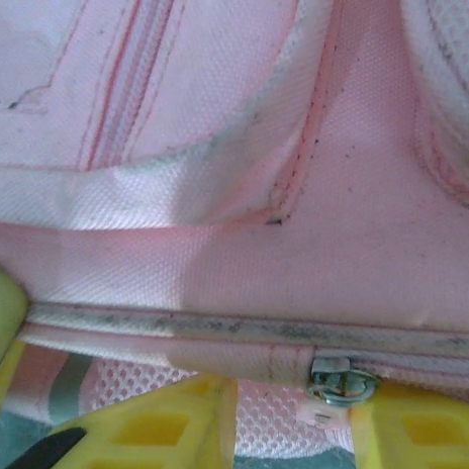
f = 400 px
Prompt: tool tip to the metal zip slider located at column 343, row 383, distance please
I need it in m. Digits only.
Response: 0.026

